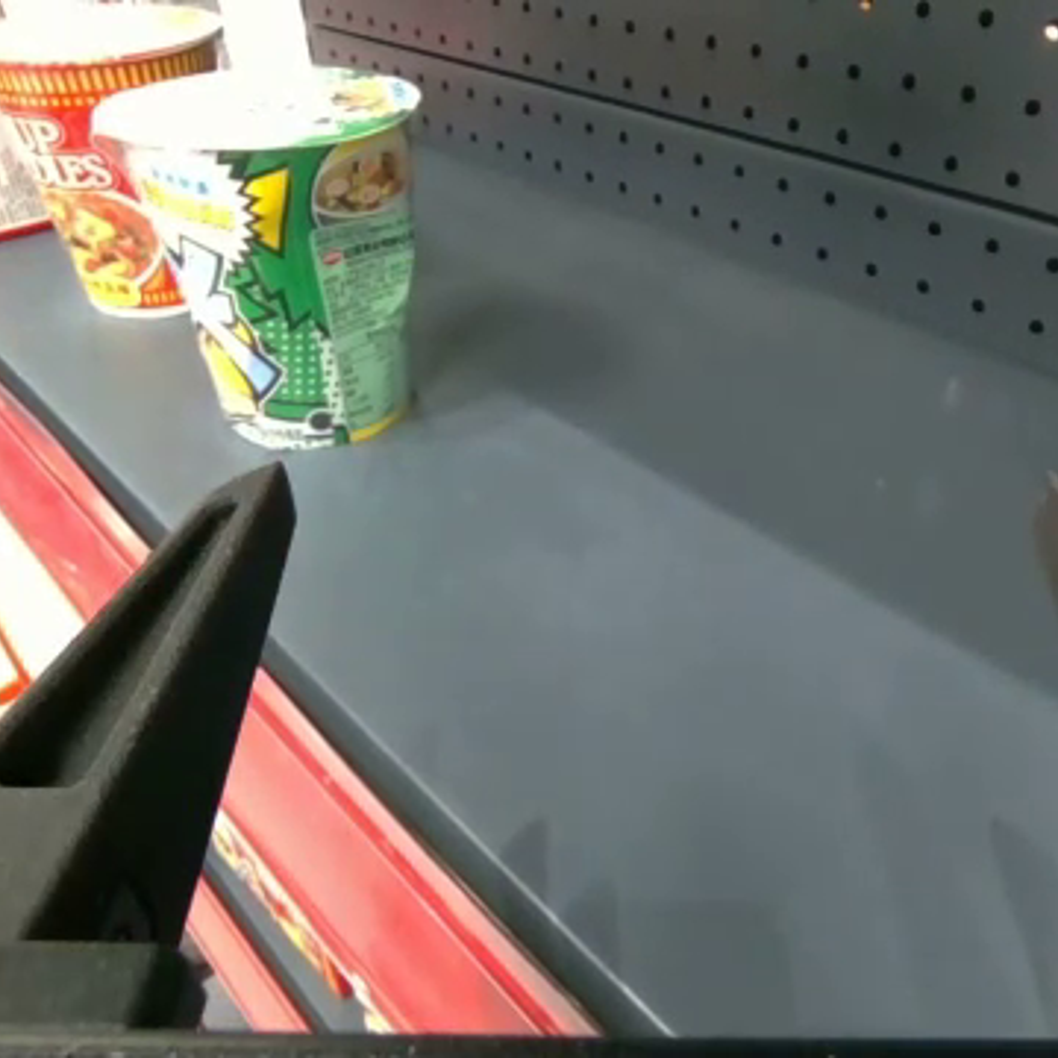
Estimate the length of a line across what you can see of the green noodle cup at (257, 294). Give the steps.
Physical span ≈ 11.8 cm
Edges: (257, 77), (257, 442)
Span in the image = 442 - 77 = 365 px
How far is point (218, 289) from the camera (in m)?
0.29
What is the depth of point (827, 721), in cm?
23.8
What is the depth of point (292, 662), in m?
0.26
